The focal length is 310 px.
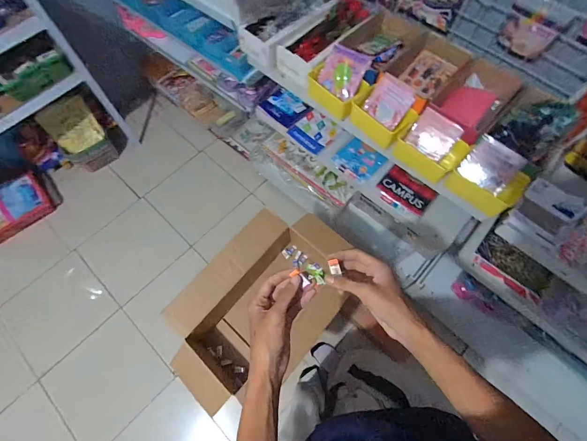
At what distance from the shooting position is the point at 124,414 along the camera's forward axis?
1334 millimetres

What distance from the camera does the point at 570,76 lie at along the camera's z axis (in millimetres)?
774

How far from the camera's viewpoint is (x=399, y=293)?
1.367 feet

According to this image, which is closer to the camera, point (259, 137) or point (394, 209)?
point (394, 209)

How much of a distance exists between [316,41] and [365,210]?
26.72 inches

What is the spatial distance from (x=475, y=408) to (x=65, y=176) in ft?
6.32

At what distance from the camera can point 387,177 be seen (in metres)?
1.10

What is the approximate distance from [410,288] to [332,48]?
0.96 metres

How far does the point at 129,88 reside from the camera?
166.2 cm

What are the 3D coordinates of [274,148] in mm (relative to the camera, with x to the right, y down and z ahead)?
(-85, -331, 1422)

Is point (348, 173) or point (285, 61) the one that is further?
point (348, 173)

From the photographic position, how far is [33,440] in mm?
1283

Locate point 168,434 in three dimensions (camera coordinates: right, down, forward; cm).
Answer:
(-53.7, 91.7, 133.7)

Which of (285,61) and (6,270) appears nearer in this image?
(285,61)

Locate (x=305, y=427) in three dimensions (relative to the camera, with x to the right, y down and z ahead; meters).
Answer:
(0.020, 0.345, 0.520)

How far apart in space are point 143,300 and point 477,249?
1.36 meters

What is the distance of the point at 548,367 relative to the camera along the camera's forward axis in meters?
1.10

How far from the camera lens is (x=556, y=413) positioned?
1.15 meters

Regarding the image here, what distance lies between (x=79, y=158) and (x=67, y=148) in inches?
2.87

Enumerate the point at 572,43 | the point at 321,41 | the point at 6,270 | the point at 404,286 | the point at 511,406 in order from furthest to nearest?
the point at 6,270, the point at 404,286, the point at 321,41, the point at 572,43, the point at 511,406

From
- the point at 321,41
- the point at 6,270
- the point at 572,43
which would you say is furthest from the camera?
the point at 6,270

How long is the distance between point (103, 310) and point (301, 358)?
127.1 cm

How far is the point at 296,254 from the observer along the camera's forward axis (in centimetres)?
97.4
